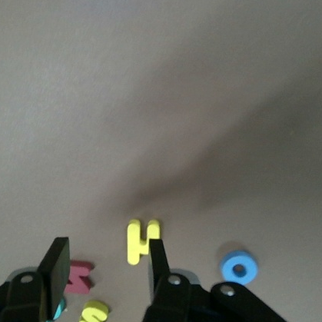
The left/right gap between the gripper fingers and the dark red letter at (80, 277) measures 0.027 m left.
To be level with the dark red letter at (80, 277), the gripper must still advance 0.061 m.
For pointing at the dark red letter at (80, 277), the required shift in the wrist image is down.
